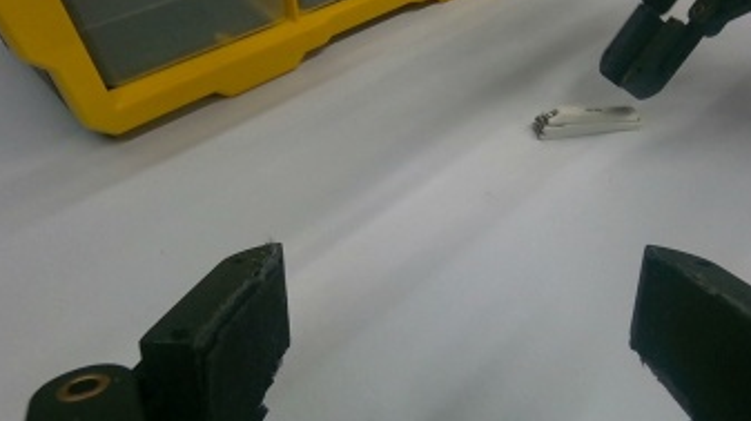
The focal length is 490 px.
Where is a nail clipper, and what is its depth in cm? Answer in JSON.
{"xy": [587, 121], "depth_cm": 30.7}
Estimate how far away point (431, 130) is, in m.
0.298
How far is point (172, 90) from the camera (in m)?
0.272
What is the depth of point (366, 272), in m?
0.237
